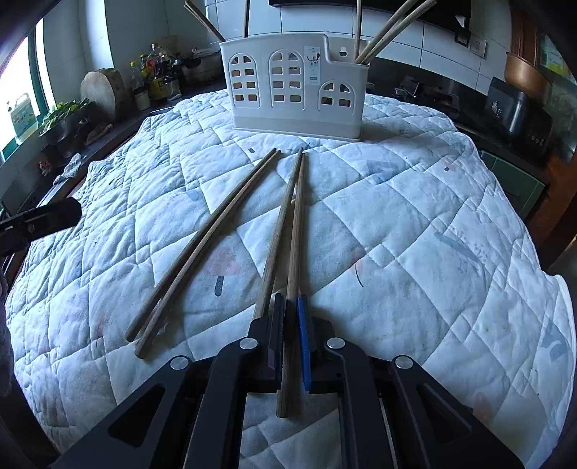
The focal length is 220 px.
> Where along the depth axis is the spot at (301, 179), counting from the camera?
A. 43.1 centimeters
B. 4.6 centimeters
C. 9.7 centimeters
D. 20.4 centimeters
D
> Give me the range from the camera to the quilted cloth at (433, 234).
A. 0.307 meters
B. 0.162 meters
B
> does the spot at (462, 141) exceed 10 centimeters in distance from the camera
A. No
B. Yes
B
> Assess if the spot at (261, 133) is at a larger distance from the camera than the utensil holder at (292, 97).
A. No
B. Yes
B
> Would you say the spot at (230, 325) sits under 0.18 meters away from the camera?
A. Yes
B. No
A
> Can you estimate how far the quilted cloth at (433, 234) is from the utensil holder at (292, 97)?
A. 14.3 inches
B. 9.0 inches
B
